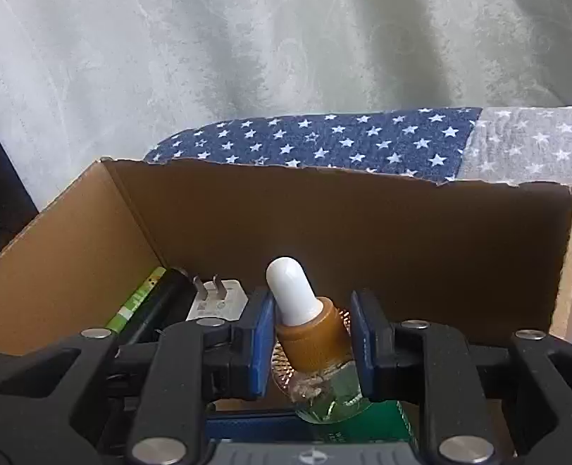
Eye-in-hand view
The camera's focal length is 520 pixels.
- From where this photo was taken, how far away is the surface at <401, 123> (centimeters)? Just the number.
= 44.7
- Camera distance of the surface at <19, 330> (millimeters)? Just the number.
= 301
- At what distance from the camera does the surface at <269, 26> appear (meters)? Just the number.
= 0.614
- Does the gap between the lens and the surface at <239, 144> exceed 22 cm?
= yes
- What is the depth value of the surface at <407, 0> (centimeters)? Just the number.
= 79.0
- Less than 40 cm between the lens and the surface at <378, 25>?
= no
